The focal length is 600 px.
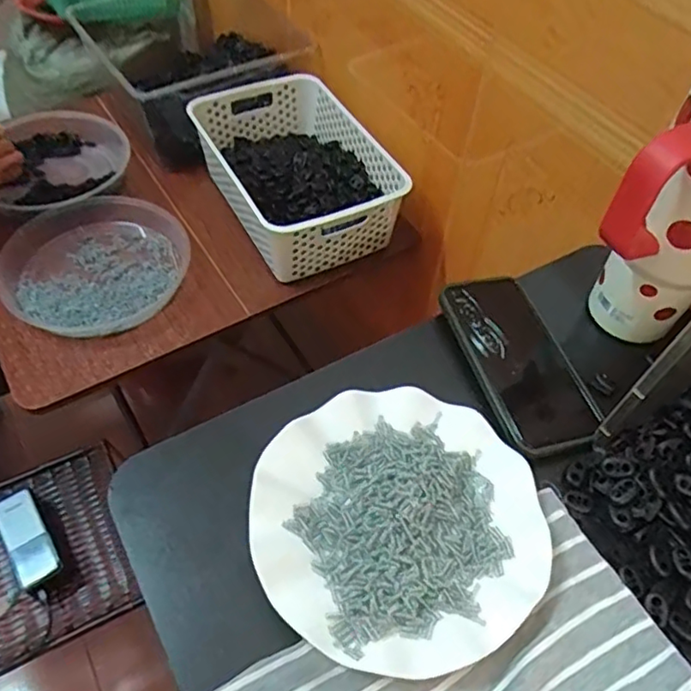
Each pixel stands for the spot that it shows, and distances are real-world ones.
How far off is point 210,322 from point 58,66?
0.968 metres

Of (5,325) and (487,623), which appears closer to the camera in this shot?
(487,623)

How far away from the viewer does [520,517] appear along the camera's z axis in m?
0.395

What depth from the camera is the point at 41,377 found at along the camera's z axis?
730mm

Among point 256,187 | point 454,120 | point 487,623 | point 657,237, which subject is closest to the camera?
point 487,623

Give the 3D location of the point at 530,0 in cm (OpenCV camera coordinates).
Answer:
(17.0, -31.8, 55.8)

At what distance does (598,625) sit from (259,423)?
0.257 m

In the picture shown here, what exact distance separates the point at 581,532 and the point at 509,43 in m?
0.484

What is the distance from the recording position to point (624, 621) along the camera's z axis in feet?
1.218

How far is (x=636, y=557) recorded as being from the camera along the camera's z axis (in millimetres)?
399

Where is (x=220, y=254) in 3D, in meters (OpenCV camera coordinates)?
(-0.167, -0.122, 0.808)

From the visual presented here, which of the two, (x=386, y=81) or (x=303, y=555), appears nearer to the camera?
(x=303, y=555)

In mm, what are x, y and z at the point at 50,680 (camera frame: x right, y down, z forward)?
(-510, 578, 1044)

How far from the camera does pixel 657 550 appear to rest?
393 mm

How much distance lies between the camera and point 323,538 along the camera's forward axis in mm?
390

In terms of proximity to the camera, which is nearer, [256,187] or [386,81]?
[256,187]

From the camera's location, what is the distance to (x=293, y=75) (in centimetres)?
94.5

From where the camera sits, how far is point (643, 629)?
14.42 inches

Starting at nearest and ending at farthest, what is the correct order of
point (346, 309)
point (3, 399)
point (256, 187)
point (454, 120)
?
point (454, 120), point (256, 187), point (346, 309), point (3, 399)

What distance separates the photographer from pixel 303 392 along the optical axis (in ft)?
1.496

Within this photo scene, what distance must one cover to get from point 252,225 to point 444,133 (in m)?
0.278

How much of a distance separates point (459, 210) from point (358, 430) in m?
0.455

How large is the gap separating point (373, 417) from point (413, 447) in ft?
0.121
